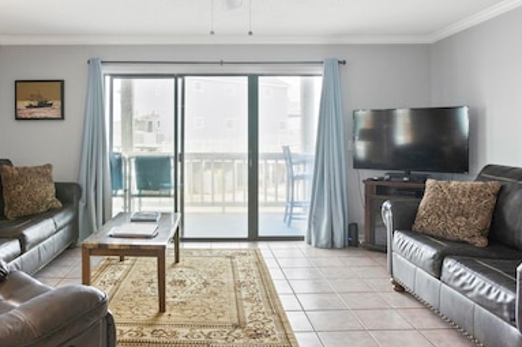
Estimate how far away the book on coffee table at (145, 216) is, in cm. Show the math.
Edge pixels: (129, 216), (161, 216)
True span ≈ 27.3 cm
Span in the image = 161 - 129 = 32 px
Focal length ≈ 410 px
Distance from the camera = focal length × true span / span in the image = 410 × 27.3 / 32 = 349.8 cm
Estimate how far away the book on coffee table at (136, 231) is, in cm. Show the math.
Edge pixels: (109, 230), (158, 231)
True span ≈ 36.8 cm
Span in the image = √((158 - 109)² + (231 - 230)²) = 49 px
Distance from the camera = focal length × true span / span in the image = 410 × 36.8 / 49 = 307.9 cm
